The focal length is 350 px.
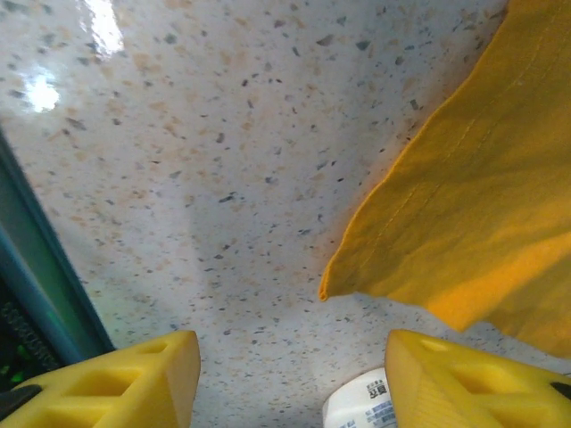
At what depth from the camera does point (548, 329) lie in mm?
189

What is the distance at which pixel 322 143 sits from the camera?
0.344 ft

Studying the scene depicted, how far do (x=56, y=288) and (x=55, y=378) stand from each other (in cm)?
7.6

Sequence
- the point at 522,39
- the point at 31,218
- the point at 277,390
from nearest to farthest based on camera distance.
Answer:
the point at 522,39 → the point at 31,218 → the point at 277,390

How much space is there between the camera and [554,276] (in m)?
0.157

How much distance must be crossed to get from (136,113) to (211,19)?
0.103 feet

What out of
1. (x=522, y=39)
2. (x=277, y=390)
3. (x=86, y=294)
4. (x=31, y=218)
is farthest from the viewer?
(x=277, y=390)

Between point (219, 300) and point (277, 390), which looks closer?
point (219, 300)

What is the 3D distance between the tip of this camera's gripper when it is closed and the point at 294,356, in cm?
9.4

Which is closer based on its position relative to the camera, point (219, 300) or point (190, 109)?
point (190, 109)

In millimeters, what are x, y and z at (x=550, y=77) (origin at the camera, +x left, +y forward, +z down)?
(-74, 97, -39)

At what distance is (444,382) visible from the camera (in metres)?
0.063

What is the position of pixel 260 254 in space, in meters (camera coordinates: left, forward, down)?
(0.010, 0.131, 0.014)

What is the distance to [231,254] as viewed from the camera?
0.129 meters

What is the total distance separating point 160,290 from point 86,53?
0.285ft

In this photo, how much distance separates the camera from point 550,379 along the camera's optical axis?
0.063m

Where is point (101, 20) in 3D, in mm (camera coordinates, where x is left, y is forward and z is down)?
(42, 78, -45)

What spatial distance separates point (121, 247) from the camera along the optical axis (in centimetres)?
12.1

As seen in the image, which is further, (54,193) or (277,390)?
(277,390)

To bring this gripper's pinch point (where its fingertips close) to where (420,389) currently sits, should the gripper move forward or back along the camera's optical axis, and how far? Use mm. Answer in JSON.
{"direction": "back", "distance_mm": 23}

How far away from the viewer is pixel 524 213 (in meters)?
0.130

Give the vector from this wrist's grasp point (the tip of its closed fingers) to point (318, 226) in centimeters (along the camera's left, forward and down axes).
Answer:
(-1.0, 3.3, -3.1)

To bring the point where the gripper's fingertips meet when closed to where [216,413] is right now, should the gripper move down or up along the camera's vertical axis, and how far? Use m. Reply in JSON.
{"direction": "down", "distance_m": 0.085}

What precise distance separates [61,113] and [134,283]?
0.067 meters

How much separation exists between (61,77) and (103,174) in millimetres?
28

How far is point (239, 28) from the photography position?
3.27 inches
